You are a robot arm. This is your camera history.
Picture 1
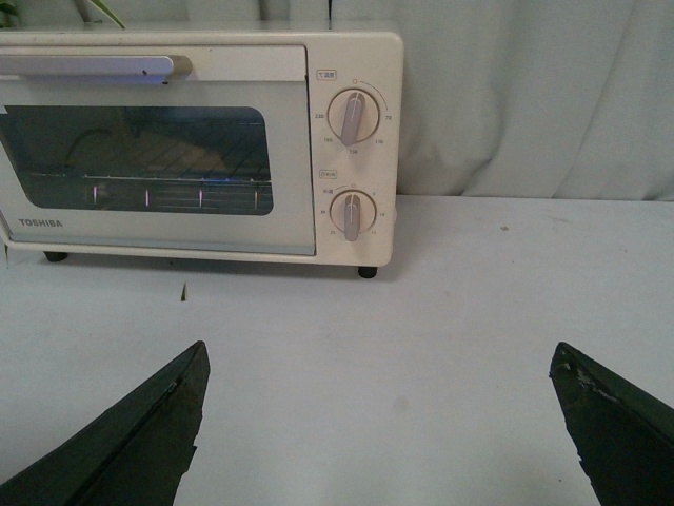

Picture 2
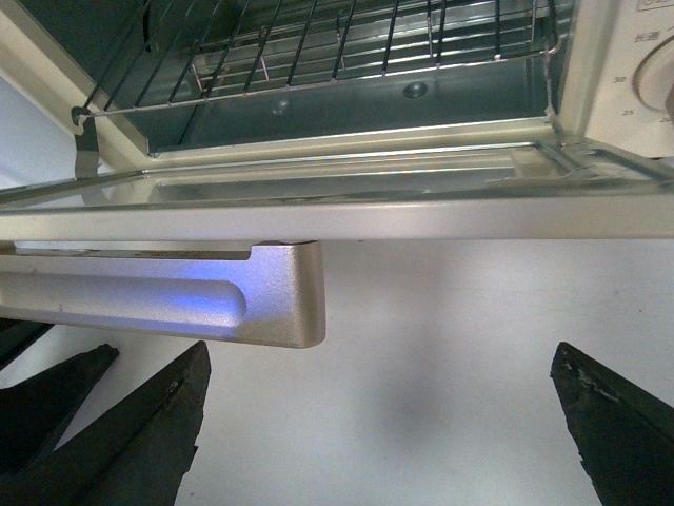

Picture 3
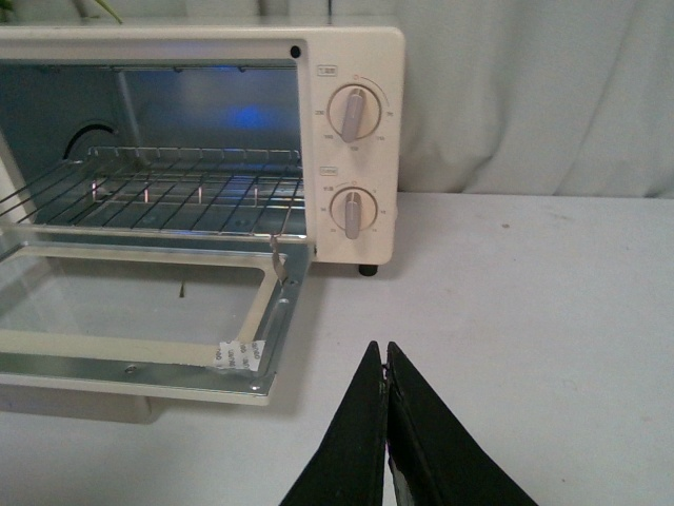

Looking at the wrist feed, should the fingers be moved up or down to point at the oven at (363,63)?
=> Up
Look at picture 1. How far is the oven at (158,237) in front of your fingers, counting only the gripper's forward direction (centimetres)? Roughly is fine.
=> 25 cm
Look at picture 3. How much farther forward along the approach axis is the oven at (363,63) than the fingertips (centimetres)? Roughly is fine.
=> 22 cm
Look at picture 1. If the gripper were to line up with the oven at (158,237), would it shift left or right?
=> Left
